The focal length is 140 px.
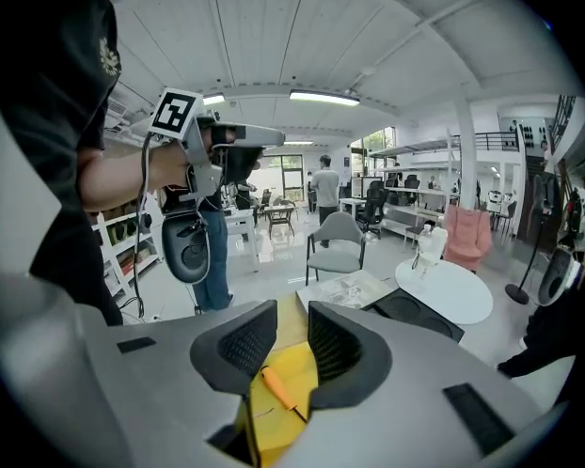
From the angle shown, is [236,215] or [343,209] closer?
[236,215]

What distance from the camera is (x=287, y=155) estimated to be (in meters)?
4.824

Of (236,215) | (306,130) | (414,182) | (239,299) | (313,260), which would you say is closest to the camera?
(313,260)

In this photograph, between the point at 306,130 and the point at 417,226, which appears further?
the point at 306,130

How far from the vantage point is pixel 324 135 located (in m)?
3.949

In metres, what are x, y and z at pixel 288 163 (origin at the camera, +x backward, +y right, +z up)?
(-4.917, -0.157, 2.577)

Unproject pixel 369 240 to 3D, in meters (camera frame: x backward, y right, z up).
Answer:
(-2.671, 1.546, -0.126)

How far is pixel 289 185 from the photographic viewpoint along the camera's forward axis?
203.38 inches

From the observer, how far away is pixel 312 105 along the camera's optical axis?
8.135 feet

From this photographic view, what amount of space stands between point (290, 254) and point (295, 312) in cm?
206.6

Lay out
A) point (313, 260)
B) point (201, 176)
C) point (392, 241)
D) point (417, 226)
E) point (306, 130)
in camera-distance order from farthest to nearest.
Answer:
point (306, 130), point (392, 241), point (417, 226), point (313, 260), point (201, 176)

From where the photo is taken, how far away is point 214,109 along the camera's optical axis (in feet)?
7.234

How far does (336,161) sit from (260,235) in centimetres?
410.2

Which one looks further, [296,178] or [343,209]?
[296,178]

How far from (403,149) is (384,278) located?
8.653 ft

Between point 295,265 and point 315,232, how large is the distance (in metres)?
0.884

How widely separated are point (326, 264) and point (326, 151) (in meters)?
5.150

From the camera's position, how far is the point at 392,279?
1.514 meters

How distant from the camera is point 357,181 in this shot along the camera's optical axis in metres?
2.818

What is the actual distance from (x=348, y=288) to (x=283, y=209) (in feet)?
8.692

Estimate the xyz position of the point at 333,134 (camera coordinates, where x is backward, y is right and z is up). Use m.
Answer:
(-3.890, 1.297, 3.153)

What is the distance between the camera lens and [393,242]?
240.8 cm

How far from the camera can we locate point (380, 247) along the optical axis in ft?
7.556
